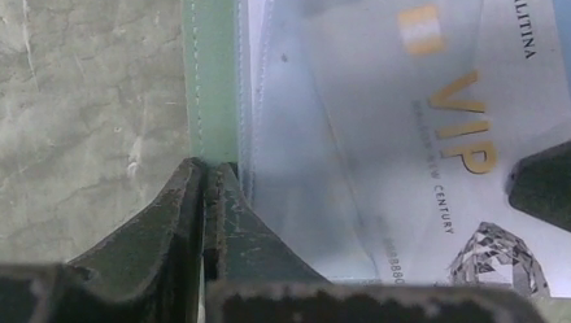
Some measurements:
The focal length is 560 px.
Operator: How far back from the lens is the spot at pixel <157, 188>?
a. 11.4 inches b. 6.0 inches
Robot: b
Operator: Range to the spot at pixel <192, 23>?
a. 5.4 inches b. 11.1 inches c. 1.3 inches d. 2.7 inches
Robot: a
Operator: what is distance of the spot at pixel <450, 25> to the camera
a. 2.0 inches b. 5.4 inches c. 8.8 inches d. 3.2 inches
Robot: b
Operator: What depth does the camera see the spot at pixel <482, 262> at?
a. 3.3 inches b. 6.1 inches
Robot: b
